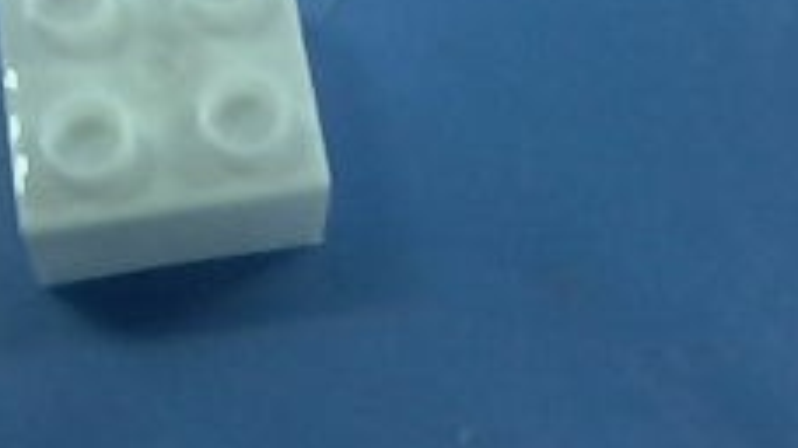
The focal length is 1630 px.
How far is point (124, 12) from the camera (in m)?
0.17
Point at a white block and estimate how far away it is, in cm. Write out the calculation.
Position in the image: (162, 120)
Edge pixels: (9, 121), (311, 82)
Size in the image = √((311 − 9)² + (121 − 82)²) = 305 px
Actual size ≈ 3.1 cm
Distance = focal length × actual size / size in the image = 1630 × 3.1 / 305 = 16.6 cm
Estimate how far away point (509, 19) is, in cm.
19.9
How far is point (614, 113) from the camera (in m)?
0.20
